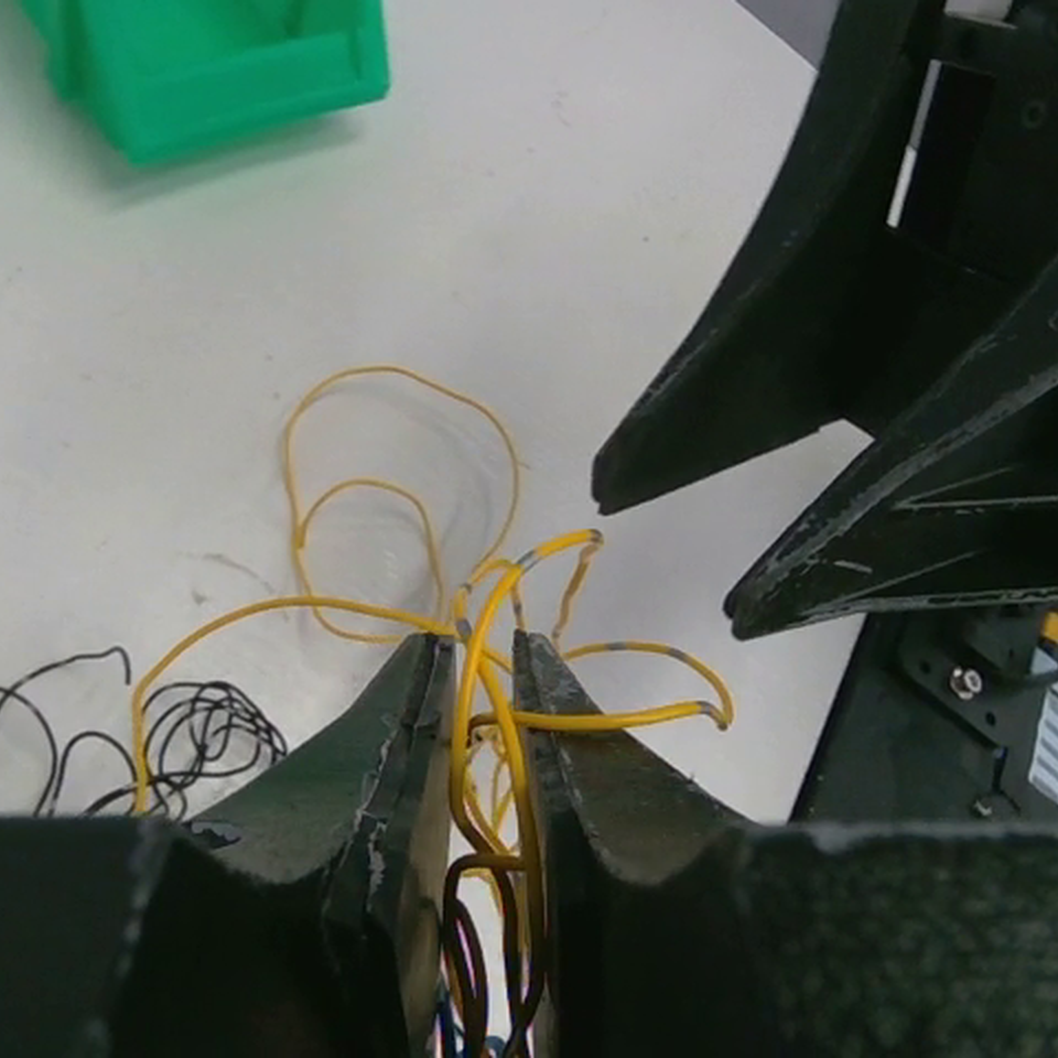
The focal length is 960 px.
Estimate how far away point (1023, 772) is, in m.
0.430
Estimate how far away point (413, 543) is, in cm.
36.3
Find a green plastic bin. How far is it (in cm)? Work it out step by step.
Position in the image: (190, 71)
Edges: (51, 81), (386, 81)
Apparent span = 386 - 51 = 335 px
Real span ≈ 13.0 cm
Distance = focal length × real span / apparent span = 960 × 13.0 / 335 = 37.3 cm
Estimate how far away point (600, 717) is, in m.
0.104
